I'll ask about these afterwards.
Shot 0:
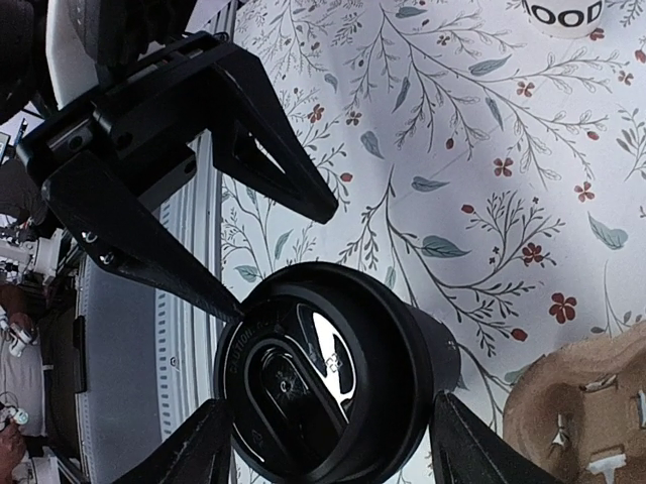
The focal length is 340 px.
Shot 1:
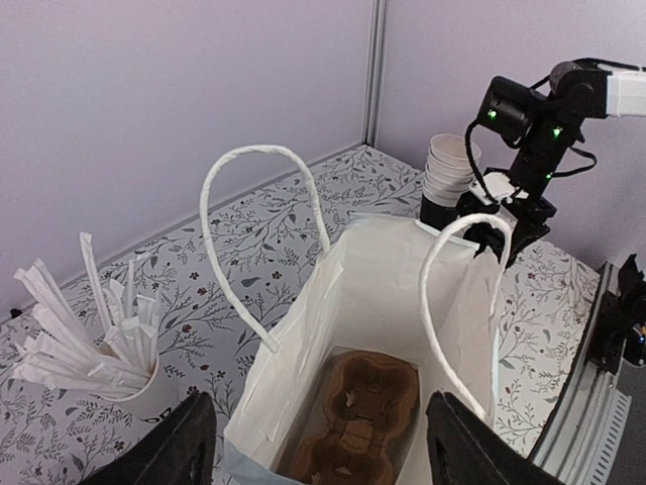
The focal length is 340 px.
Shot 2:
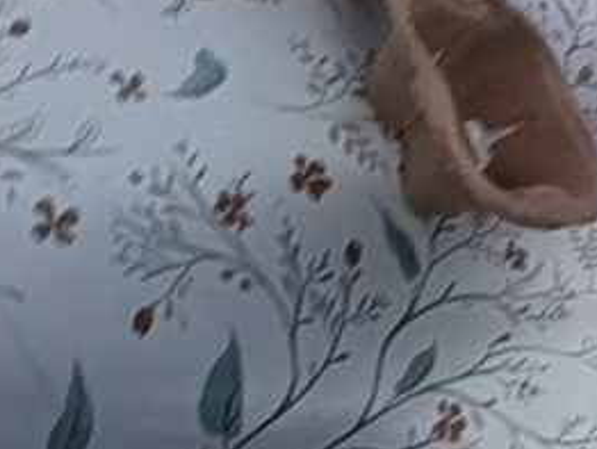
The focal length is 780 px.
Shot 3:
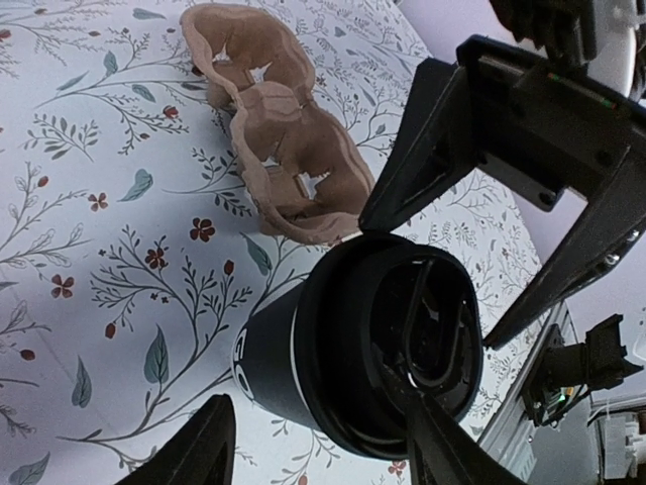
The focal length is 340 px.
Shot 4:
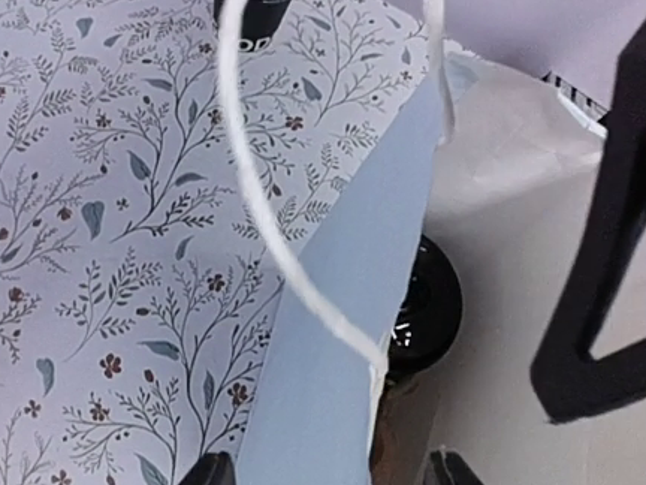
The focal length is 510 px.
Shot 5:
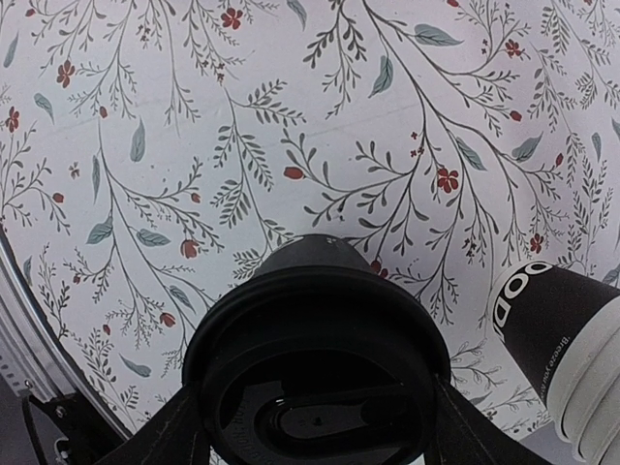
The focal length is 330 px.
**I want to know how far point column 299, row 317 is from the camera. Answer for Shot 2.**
23.7 centimeters

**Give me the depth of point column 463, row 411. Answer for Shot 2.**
26.2 centimeters

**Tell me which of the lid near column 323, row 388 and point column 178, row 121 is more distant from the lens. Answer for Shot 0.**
Point column 178, row 121

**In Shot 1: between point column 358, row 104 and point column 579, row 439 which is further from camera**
Point column 358, row 104

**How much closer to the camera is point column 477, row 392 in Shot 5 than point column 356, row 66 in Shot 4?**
31.0 centimeters

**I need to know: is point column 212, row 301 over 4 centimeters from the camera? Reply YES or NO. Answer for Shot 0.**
YES

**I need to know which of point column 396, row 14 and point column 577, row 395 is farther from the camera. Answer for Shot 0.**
Point column 396, row 14

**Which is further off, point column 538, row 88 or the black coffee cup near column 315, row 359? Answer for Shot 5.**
Point column 538, row 88

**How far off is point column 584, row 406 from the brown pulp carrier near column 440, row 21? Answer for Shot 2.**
16.7 centimeters

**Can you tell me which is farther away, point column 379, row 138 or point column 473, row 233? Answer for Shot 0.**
Point column 379, row 138

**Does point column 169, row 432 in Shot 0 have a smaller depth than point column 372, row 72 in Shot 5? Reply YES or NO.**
NO

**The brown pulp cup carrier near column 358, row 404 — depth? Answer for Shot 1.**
39.2 centimeters

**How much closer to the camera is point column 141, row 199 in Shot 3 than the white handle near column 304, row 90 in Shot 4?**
31.4 centimeters

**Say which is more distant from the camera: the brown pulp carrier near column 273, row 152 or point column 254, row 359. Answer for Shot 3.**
The brown pulp carrier near column 273, row 152

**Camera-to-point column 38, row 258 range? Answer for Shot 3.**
14.3 centimeters

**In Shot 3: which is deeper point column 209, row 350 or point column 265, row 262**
Point column 265, row 262

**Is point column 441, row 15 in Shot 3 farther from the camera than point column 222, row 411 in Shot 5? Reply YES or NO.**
YES

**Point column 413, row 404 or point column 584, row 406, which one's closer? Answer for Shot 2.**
Point column 413, row 404

